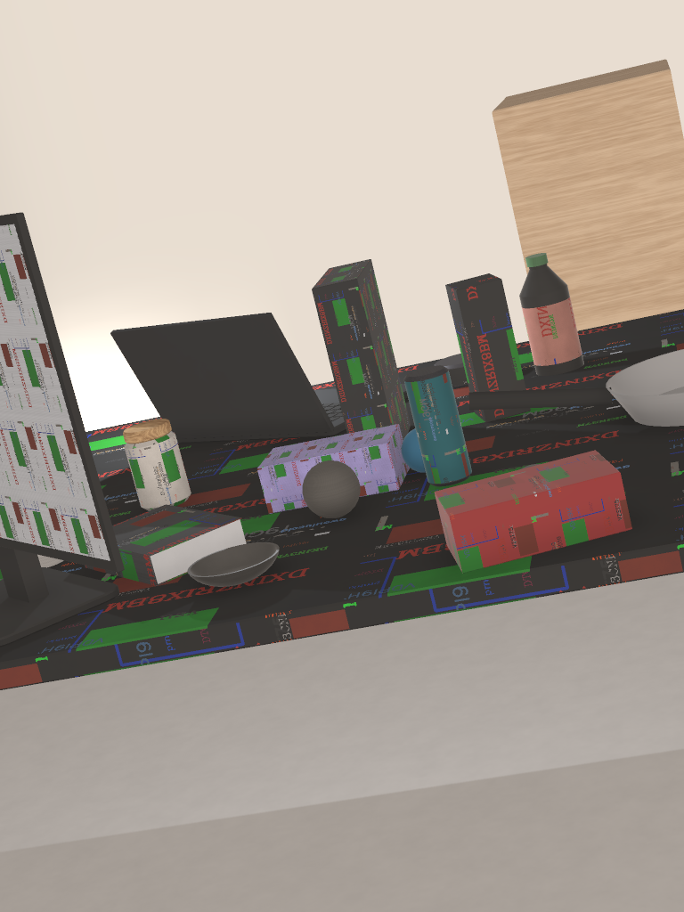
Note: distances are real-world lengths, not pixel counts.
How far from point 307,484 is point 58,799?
211.5cm

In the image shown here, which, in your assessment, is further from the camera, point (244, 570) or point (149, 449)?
point (149, 449)

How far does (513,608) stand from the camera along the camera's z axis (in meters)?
4.358

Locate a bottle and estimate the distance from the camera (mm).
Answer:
[549, 320], 2435 mm

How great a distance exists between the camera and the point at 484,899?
298.1cm

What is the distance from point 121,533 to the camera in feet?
6.633

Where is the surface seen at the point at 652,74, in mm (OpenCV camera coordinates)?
(862, -1060, 4821)

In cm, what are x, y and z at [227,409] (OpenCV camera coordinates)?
(-16.5, -6.7, 250.4)

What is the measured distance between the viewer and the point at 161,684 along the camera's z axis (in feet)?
14.579

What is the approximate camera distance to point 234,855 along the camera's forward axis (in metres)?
3.380

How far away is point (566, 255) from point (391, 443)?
3044 millimetres

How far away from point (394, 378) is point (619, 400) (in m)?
0.349

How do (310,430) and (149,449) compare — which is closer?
(149,449)

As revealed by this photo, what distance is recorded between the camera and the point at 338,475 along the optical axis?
1968 mm

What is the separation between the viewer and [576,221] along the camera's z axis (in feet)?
16.278

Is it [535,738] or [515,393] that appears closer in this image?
[515,393]

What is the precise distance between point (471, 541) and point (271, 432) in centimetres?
84.0

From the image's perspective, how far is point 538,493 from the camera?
168.0 centimetres
